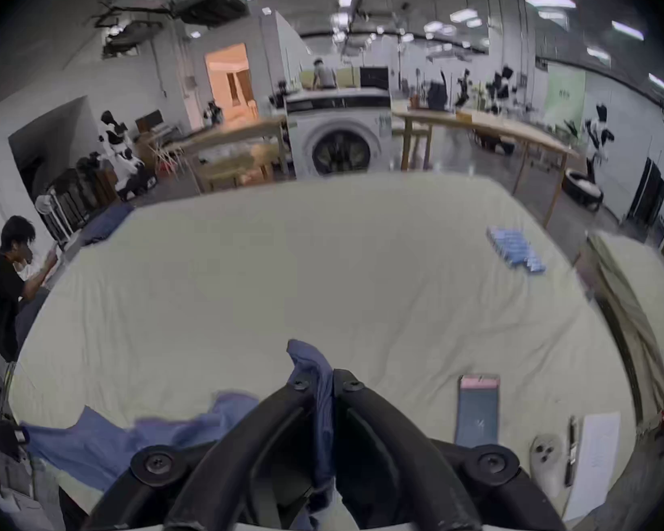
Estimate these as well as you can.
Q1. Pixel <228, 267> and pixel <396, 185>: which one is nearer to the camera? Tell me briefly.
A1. Pixel <228, 267> sits closer.

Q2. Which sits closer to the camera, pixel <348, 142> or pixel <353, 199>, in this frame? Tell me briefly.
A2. Pixel <353, 199> is closer.

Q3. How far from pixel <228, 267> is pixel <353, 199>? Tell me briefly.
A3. Around 431 millimeters, point to point.

